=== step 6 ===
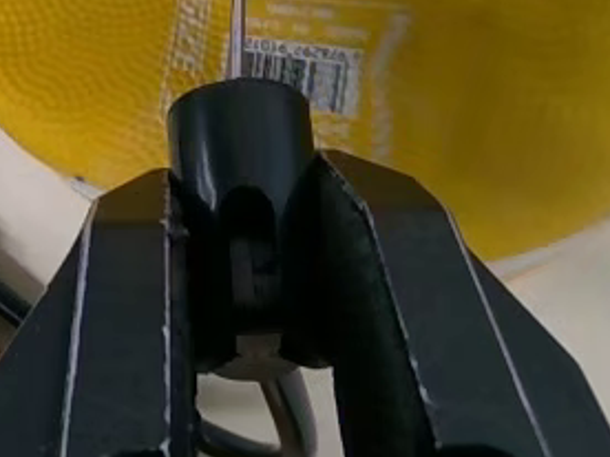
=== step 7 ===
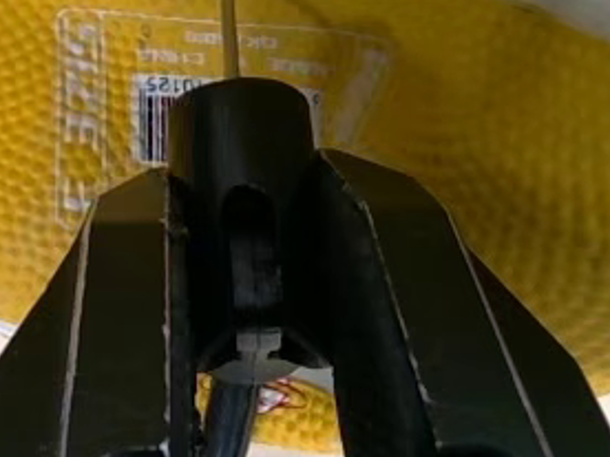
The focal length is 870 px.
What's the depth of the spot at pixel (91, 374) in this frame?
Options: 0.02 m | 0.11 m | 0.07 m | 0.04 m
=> 0.07 m
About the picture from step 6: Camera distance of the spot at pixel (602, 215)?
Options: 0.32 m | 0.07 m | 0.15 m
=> 0.15 m
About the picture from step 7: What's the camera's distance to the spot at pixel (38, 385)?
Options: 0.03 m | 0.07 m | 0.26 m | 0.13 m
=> 0.07 m
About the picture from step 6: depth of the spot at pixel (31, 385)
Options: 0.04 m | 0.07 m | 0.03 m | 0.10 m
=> 0.07 m
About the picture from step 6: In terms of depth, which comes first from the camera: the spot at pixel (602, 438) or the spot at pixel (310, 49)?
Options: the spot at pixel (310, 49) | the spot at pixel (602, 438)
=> the spot at pixel (602, 438)
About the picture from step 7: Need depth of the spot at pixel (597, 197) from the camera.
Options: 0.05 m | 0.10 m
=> 0.10 m
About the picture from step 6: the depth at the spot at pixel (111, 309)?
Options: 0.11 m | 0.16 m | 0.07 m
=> 0.07 m
